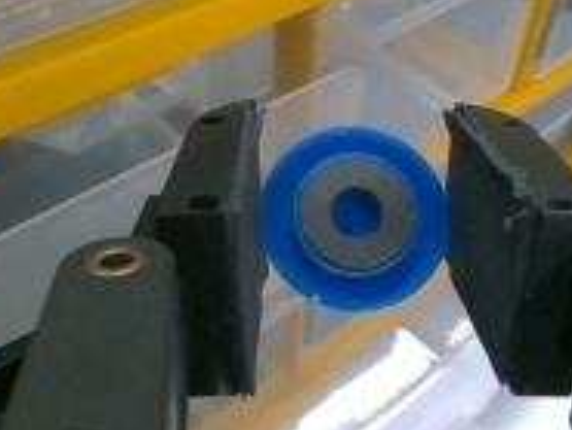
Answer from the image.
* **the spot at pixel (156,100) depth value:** 160 mm
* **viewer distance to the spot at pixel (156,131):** 164 mm
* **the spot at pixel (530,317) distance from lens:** 85 mm
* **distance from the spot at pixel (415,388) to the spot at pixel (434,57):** 167 mm
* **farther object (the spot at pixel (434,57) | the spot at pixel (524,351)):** the spot at pixel (434,57)
